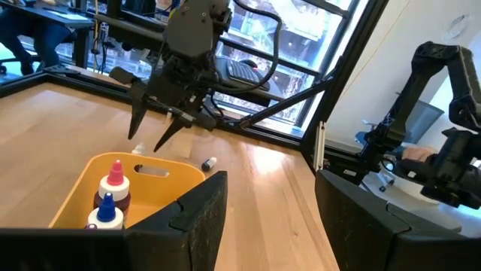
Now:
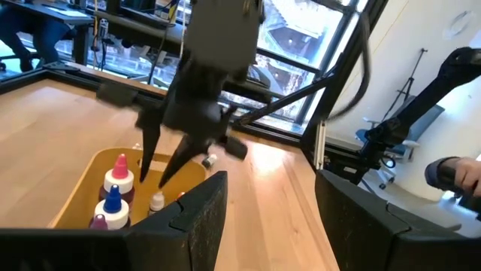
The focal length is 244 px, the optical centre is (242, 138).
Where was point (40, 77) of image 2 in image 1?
[41, 81]
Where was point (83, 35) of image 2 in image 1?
[83, 38]
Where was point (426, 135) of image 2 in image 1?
[425, 138]
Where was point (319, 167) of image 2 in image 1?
[319, 169]
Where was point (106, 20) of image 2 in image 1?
[106, 24]
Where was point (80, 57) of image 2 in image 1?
[80, 60]
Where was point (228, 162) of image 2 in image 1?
[228, 165]
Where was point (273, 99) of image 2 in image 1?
[272, 102]
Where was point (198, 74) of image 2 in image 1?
moved
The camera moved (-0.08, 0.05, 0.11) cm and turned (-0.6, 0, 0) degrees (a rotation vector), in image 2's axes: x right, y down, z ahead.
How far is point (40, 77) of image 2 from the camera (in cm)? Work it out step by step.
In image 1: (41, 81)
Lens distortion: small
Without the rotation = (41, 81) rotated by (0.6, 0, 0) degrees = (40, 78)
Shift in y = 78 − 77 = 1 px, too small to triangulate
Estimated depth ≈ 56.6 cm
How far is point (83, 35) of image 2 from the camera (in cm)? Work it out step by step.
In image 1: (83, 38)
Lens distortion: small
Without the rotation = (83, 38) rotated by (0.6, 0, 0) degrees = (82, 35)
Shift in x = 82 − 83 = -1 px, too small to triangulate
Estimated depth ≈ 169.9 cm
